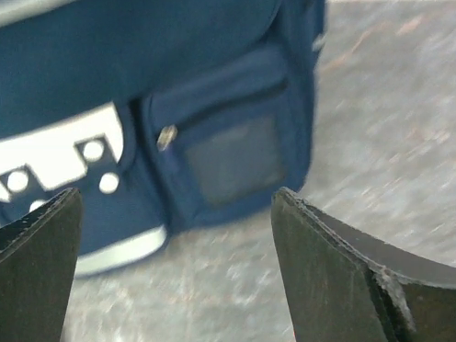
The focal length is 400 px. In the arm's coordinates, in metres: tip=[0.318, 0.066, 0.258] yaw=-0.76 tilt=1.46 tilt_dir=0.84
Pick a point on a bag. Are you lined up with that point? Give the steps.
Bag: at (62, 59)
Where the gripper would land if lowered straight down: (235, 317)
Error right in the image ≈ -0.070 m
Error up in the image ≈ 0.097 m
Image right, in the arm's axes = (cos(yaw), sin(yaw)) = (cos(-0.76), sin(-0.76)) = (0.725, -0.689)
Image up, in the arm's axes = (-sin(yaw), cos(yaw)) = (0.689, 0.725)
Move = error right × image right + error up × image up = -0.070 × (0.725, -0.689) + 0.097 × (0.689, 0.725) = (0.016, 0.119) m
Target = tip + move = (0.318, 0.066) + (0.016, 0.119) = (0.334, 0.185) m
Length of the move = √(0.016² + 0.119²) = 0.120 m
Lined up (within 0.02 m)? 0.120 ≥ 0.02, so no
